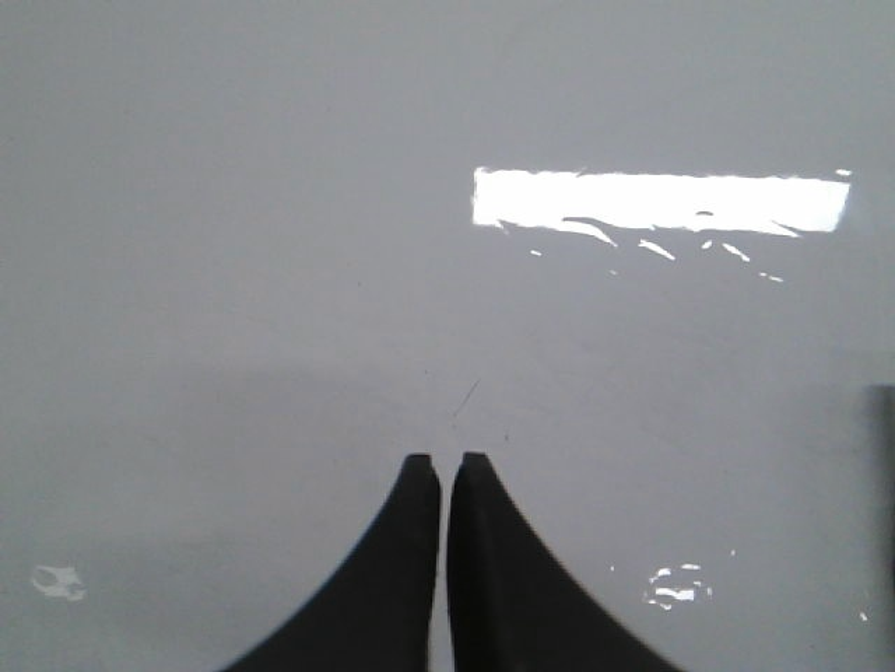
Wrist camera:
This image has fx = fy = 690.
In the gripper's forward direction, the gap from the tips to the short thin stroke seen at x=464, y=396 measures thirteen centimetres.
